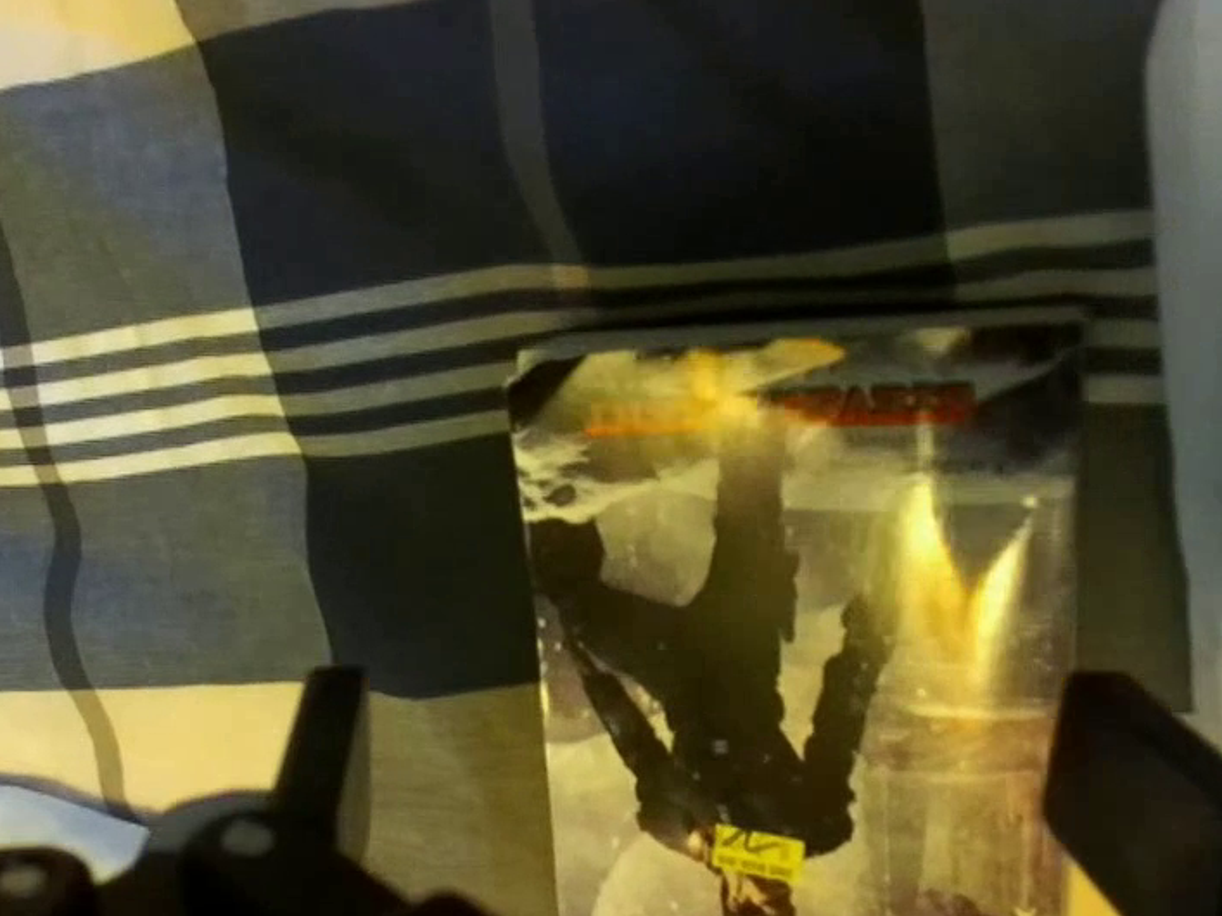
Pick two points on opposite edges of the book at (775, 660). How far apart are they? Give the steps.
Real span: about 10.5 cm
Edges: (540, 665), (1072, 654)
Apparent span = sqrt((1072 - 540)^2 + (665 - 654)^2) = 532 px
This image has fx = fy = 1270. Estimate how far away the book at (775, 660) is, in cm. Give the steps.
Depth = focal length * real span / apparent span = 1270 * 10.5 / 532 = 25.1 cm
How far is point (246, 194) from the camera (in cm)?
29.5
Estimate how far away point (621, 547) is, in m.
0.263
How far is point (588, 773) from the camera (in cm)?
28.1
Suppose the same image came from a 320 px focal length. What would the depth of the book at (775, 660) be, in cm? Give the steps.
Depth = focal length * real span / apparent span = 320 * 10.5 / 532 = 6.3 cm
